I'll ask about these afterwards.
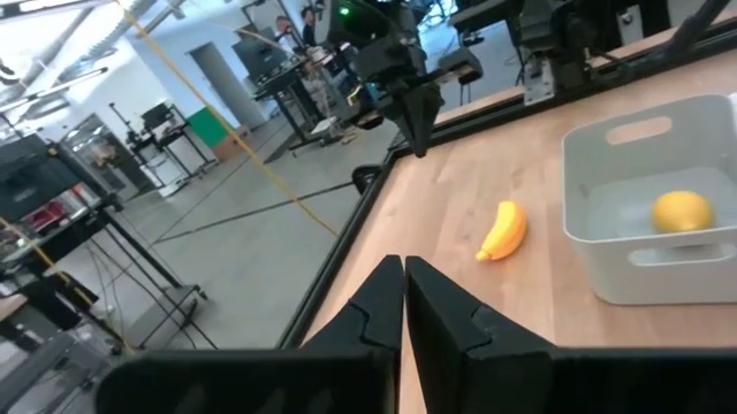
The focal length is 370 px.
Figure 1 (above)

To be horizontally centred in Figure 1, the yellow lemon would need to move left.
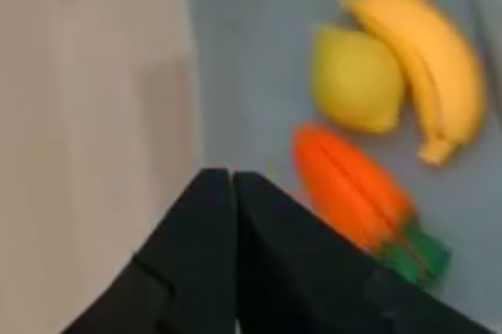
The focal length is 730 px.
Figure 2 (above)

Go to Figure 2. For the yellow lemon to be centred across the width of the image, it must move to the left.
